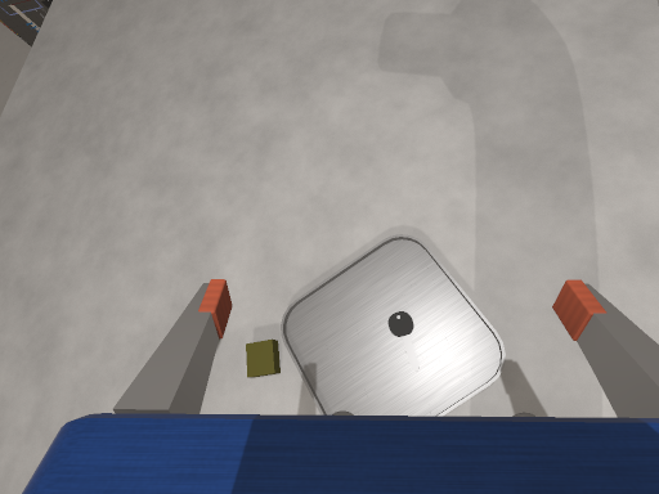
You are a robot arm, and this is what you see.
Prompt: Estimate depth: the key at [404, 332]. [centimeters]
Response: approximately 34.2 cm

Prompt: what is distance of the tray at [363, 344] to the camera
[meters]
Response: approximately 0.353 m

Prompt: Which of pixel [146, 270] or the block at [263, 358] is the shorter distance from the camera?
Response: the block at [263, 358]

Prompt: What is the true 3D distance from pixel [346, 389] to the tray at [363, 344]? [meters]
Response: approximately 0.044 m

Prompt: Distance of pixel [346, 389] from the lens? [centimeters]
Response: approximately 34.3 cm

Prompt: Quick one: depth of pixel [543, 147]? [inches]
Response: approximately 14.6 in

